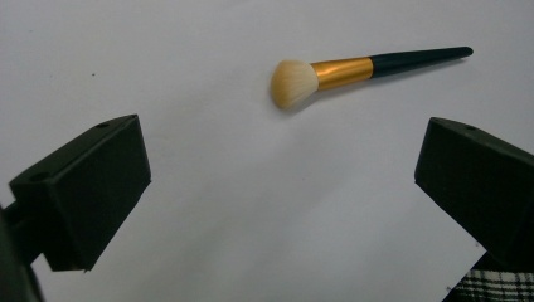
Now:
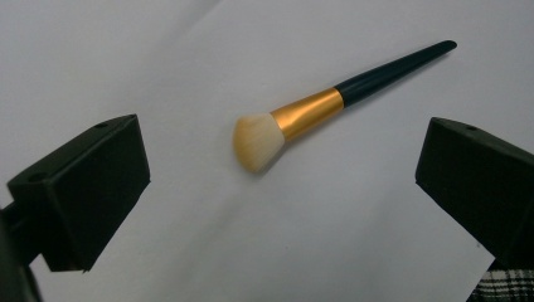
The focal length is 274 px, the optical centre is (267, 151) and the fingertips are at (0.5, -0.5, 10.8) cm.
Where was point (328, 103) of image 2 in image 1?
[360, 67]
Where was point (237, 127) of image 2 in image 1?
[279, 65]
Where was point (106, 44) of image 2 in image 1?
out of view
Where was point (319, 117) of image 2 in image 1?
[350, 77]
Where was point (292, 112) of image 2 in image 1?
[328, 66]
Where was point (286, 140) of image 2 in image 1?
[319, 86]
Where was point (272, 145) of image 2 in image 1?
[307, 85]
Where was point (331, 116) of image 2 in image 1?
[361, 80]
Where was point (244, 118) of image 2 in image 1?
[287, 59]
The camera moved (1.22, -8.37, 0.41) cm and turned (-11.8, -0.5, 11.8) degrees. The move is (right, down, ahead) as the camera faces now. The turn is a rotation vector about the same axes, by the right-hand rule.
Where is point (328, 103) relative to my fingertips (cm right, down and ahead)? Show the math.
Same point in image 1: (360, 67)
Lens distortion: small
With the camera's turn undone = (360, 67) rotated by (11.8, 0.5, -11.8) degrees = (345, -20)
Disparity in y = -20 - 103 = -123 px
Pixels from centre = -20 - 151 = -171 px
Depth = (focal length * move down - pixels from centre * move ahead) / disparity = (274 * (-8.37) - (-171) * 0.41) / (-123) = (-2293.38 - (-70.11)) / (-123) = -2223.27 / (-123) = 18.1 cm
Right of the camera = (x - centre x) * depth / focal length = (328 - 267) * 18.1 / 274 = 4.0 cm
Down from the camera = (y - centre y) * depth / focal length = (103 - 151) * 18.1 / 274 = -3.2 cm
From the fingertips = (right, down, depth) - fingertips = (4.0, -3.2, 18.1) - (0.5, -0.5, 10.8) = (3.5, -2.7, 7.3) cm
Between the fingers? no
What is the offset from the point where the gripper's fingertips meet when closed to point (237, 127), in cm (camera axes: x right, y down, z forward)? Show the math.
Same point in image 1: (279, 65)
Lens distortion: small
With the camera's turn undone = (279, 65) rotated by (11.8, 0.5, -11.8) degrees = (257, -3)
Disparity in y = -3 - 127 = -130 px
Pixels from centre = -3 - 151 = -154 px
Depth = (focal length * move down - pixels from centre * move ahead) / disparity = (274 * (-8.37) - (-154) * 0.41) / (-130) = (-2293.38 - (-63.14)) / (-130) = -2230.24 / (-130) = 17.2 cm
Right of the camera = (x - centre x) * depth / focal length = (237 - 267) * 17.2 / 274 = -1.9 cm
Down from the camera = (y - centre y) * depth / focal length = (127 - 151) * 17.2 / 274 = -1.5 cm
From the fingertips = (right, down, depth) - fingertips = (-1.9, -1.5, 17.2) - (0.5, -0.5, 10.8) = (-2.4, -1.0, 6.4) cm
Between the fingers? no
